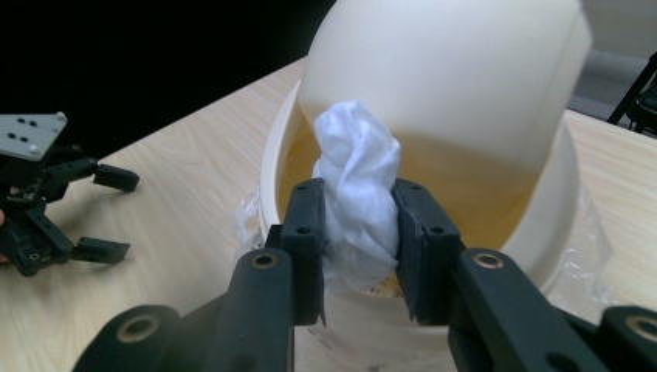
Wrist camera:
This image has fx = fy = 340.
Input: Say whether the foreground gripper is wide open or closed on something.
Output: Closed on something
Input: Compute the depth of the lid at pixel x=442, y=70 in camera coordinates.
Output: 10.0 centimeters
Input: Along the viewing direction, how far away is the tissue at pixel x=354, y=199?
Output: 8.8 centimeters
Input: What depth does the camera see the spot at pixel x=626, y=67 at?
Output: 165.9 centimeters
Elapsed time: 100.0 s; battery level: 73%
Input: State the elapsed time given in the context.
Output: The elapsed time is 100.0 s.
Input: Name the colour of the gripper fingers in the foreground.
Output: Black
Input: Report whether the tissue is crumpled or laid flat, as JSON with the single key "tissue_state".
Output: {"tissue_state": "crumpled"}
